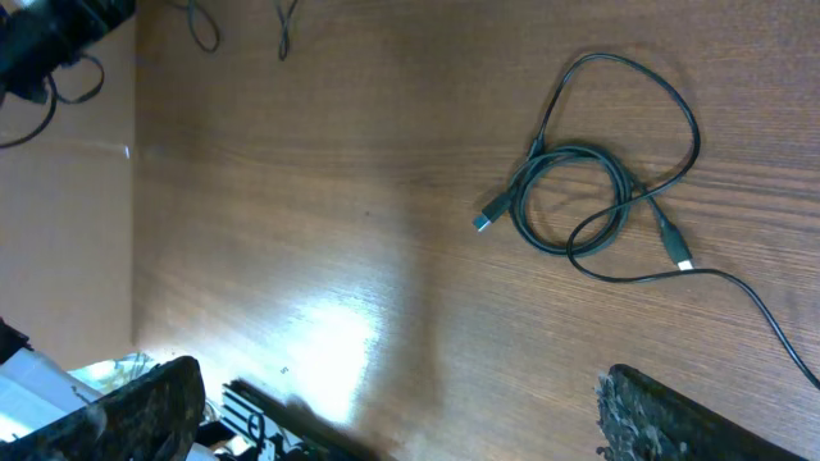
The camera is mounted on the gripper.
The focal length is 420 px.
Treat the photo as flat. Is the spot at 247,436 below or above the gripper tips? below
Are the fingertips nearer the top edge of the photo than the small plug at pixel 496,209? no
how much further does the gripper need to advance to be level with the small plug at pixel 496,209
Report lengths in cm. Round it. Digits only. 26
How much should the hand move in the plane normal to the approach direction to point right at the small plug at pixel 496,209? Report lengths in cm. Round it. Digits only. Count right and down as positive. 7, 6
